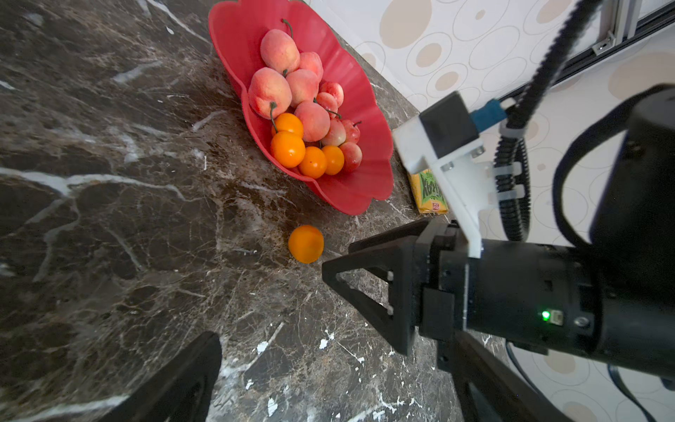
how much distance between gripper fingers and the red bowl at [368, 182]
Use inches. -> 9.0 inches
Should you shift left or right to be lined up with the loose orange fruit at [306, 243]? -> left
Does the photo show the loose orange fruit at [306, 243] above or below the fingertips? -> above
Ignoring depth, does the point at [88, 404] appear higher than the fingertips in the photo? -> no
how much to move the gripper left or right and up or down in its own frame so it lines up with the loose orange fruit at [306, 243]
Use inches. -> left 1.0 inches; down 1.2 inches
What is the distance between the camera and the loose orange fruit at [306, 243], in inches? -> 8.3 inches
